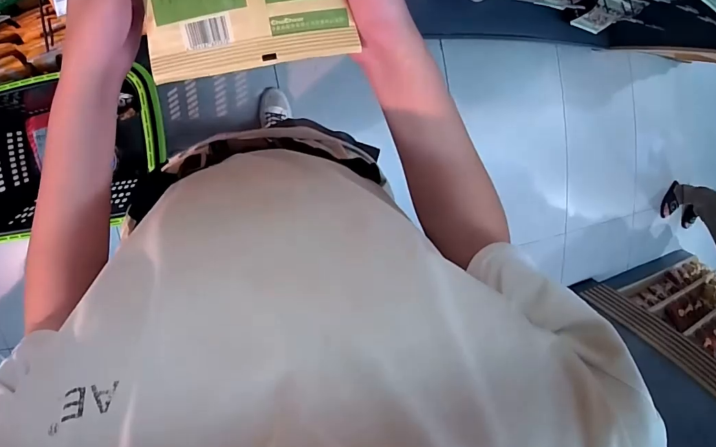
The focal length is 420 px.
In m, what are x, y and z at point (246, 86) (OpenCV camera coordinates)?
(-0.321, -0.426, 1.224)

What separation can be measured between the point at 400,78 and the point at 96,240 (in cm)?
26.8

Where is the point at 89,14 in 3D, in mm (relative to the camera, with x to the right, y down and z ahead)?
(-166, -149, 216)

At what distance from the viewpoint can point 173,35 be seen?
256 millimetres

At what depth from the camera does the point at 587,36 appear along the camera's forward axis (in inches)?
55.67

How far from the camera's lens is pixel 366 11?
10.72 inches

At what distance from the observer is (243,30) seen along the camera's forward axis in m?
0.269

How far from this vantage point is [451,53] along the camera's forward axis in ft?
4.578

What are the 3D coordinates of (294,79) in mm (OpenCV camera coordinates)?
(-177, -452, 1266)

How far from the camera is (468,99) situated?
1.548 m

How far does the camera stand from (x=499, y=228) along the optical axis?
0.379 meters

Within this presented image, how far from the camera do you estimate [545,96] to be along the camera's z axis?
155.2 cm

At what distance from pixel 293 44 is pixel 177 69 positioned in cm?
8.4

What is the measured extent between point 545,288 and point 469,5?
4.008 ft

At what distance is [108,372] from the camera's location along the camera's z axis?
16.0 centimetres
